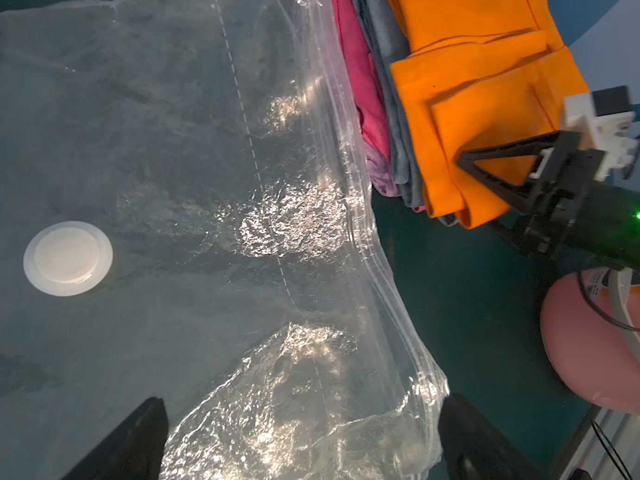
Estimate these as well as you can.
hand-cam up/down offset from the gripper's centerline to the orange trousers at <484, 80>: 5.8 centimeters up
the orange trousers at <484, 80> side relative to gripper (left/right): right
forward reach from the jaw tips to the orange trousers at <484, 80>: 26.5 centimeters
